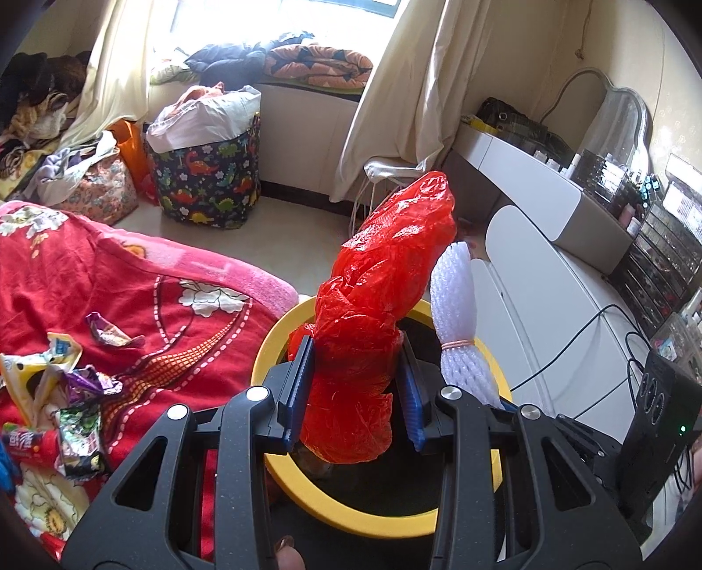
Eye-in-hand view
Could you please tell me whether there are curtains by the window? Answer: Yes, cream-coloured ones.
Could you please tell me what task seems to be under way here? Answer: The gripper seems to be putting rubbish into a bin.
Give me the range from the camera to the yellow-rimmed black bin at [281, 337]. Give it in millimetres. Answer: In camera coordinates, the yellow-rimmed black bin at [281, 337] has a depth of 239 millimeters.
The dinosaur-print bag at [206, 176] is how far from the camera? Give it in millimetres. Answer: The distance between the lens and the dinosaur-print bag at [206, 176] is 911 millimeters.
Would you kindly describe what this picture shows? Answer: In a cluttered bedroom, a black two-jaw gripper holds a crumpled red plastic bag over a yellow-rimmed bin, beside a red floral bedspread with wrappers on it and a white dressing table with a mirror.
